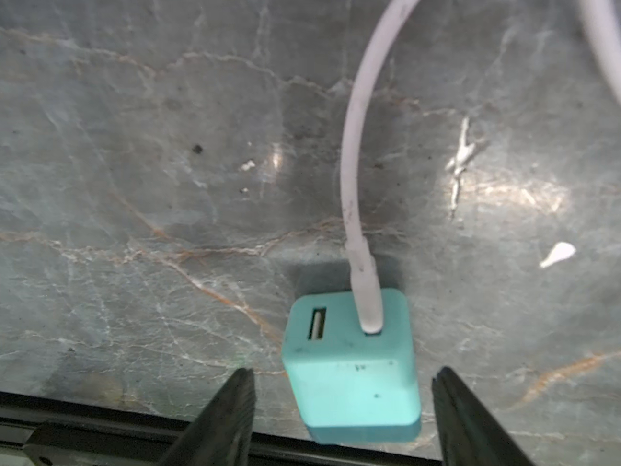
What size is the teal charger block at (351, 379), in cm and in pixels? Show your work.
True size ≈ 4.9 cm
Endpoints: (343, 292), (357, 443)
Size in pixels = √((357 - 343)² + (443 - 292)²) = 152 px
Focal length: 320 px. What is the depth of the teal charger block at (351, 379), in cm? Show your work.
Depth = focal length × true size / size in pixels = 320 × 4.9 / 152 = 10.3 cm
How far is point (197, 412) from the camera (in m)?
0.167
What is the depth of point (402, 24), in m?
0.072
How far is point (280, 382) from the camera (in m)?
0.146
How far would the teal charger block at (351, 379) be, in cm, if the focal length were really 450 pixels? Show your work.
Depth = focal length × true size / size in pixels = 450 × 4.9 / 152 = 14.5 cm
